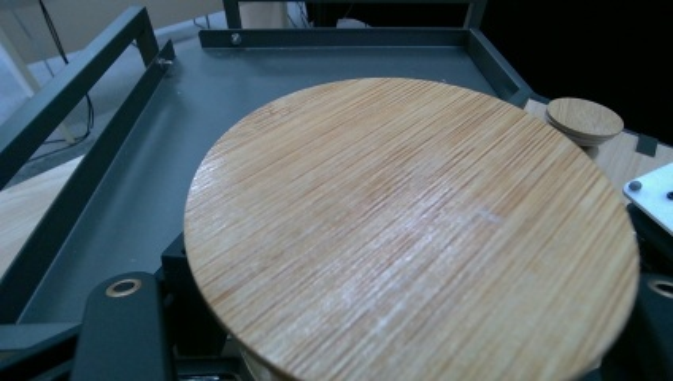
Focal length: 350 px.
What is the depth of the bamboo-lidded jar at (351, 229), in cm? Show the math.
Real span ≈ 8.0 cm
Edges: (184, 229), (632, 229)
Apparent span = 632 - 184 = 448 px
Depth = focal length * real span / apparent span = 350 * 8.0 / 448 = 6.2 cm
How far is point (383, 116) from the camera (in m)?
0.08
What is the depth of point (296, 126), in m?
0.08
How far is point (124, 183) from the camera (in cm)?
20.1
